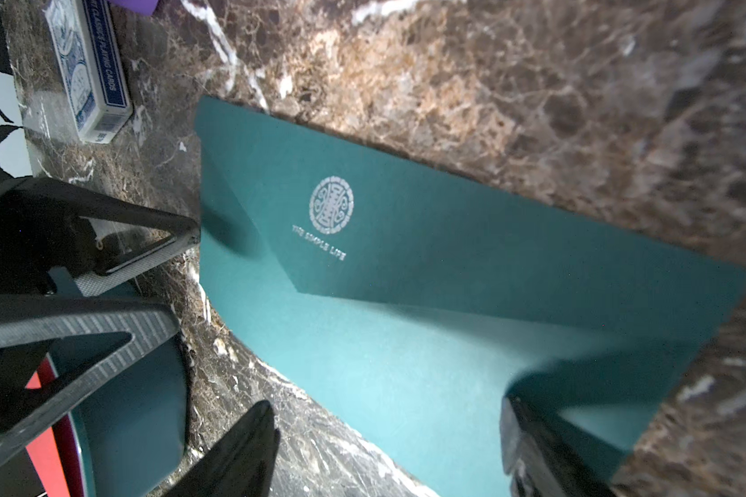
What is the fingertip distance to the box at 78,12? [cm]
29.7cm

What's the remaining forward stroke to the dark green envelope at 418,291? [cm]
2.5cm

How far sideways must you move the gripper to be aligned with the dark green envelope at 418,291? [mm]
Right by 11mm

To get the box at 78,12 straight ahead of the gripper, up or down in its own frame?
Up

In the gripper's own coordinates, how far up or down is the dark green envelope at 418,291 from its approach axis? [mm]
Up by 25mm

